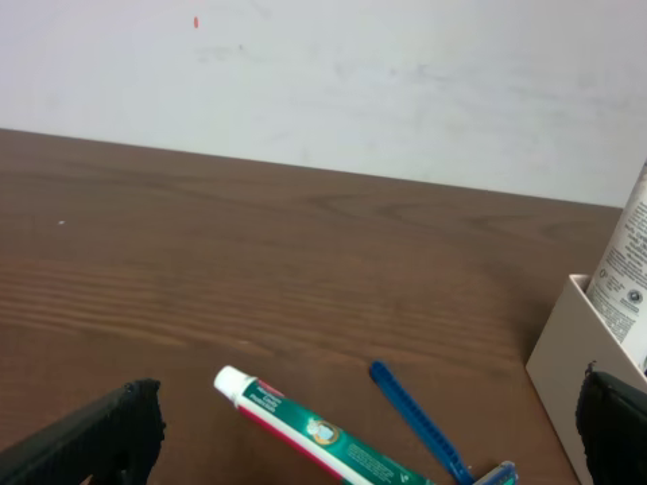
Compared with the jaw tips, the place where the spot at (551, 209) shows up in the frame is higher.
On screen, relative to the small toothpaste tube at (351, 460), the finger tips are higher.
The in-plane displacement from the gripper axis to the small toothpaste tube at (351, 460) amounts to 0.2 in to the left and 5.8 in down.
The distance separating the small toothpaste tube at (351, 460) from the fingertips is 6.9 in.
